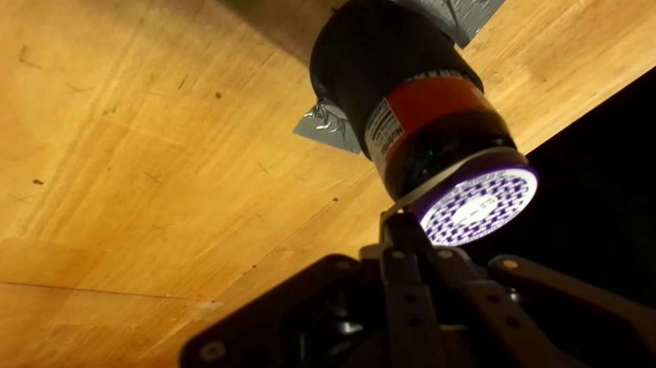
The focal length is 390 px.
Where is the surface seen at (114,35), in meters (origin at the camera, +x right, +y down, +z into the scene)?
(-0.117, -0.082, 0.214)

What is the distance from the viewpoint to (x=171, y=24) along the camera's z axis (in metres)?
0.219

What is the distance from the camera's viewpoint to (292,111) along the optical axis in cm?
29.0

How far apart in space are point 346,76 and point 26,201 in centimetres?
24.9

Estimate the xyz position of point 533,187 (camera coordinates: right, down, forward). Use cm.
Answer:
(10.2, 0.2, 19.3)

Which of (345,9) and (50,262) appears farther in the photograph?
(50,262)

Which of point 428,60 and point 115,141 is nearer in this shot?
point 428,60

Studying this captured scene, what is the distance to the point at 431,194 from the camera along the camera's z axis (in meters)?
0.179

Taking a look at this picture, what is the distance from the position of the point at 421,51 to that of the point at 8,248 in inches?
13.83

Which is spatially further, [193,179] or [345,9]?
[193,179]

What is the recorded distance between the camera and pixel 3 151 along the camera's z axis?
249 millimetres

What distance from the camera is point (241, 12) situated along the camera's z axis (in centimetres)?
22.5

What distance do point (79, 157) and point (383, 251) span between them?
0.240m

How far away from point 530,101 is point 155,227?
1.178ft

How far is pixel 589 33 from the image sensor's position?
314mm

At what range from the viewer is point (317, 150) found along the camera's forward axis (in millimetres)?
330

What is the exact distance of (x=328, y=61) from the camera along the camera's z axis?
251mm
